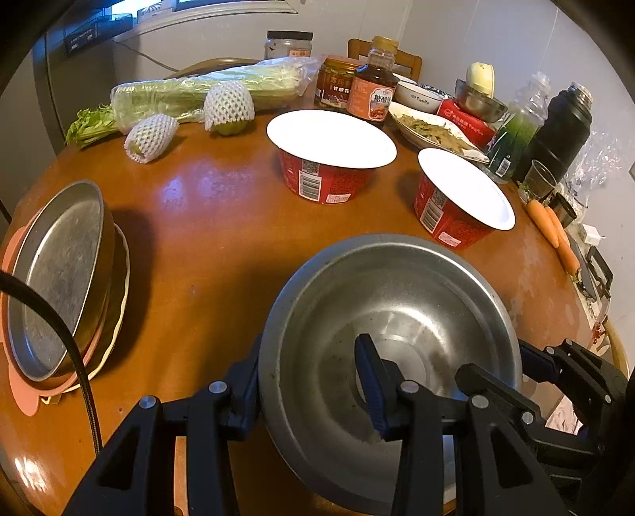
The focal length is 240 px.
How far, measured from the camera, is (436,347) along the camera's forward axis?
143mm

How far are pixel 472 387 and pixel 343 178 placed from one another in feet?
0.531

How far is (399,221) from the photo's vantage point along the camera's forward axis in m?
0.208

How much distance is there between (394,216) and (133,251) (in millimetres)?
226

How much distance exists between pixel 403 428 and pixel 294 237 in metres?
0.147

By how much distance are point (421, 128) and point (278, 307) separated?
386mm

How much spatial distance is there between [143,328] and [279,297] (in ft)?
0.328

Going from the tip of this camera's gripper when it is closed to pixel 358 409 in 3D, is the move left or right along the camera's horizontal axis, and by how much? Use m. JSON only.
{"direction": "right", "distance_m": 0.025}

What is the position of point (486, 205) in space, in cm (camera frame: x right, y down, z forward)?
(17.2, -7.3, 19.3)

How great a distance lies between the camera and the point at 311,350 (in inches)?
4.91

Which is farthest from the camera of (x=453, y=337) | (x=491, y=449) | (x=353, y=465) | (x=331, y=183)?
(x=331, y=183)

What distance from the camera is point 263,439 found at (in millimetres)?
108

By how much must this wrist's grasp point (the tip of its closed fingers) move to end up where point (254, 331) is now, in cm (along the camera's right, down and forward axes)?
(-3.6, -0.3, 0.9)

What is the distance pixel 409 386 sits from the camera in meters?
0.076

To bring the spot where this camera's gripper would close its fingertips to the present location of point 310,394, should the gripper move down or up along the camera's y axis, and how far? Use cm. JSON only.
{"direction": "down", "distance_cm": 2.6}

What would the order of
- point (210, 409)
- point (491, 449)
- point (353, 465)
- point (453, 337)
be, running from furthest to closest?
point (453, 337) → point (353, 465) → point (210, 409) → point (491, 449)

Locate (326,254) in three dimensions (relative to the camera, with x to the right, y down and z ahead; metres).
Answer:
(0.005, -0.011, 0.121)

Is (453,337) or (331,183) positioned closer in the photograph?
(453,337)

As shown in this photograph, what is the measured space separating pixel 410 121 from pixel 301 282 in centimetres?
37.2

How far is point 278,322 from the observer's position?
0.100m

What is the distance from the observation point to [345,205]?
8.21 inches

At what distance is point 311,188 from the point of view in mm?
186

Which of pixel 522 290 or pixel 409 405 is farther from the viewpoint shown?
pixel 522 290

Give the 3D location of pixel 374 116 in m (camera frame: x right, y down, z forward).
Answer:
(0.083, -0.225, 0.279)

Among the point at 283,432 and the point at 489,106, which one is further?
the point at 489,106

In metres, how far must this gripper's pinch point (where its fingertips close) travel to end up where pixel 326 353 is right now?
0.010

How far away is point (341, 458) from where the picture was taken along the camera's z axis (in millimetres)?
94
